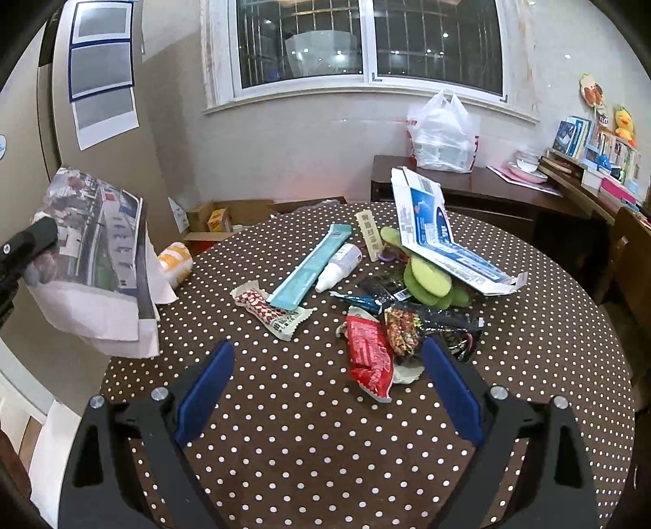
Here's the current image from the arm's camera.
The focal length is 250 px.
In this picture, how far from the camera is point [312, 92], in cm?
It's 86.3 centimetres away.
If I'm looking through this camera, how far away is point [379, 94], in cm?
Roughly 83.1 centimetres.
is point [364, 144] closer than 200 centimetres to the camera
Yep
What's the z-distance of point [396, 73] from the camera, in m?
0.826 metres, roughly.
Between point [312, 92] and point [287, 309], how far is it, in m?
That's roughly 1.025 metres.
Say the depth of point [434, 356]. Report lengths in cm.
Close to 9.7 centimetres.
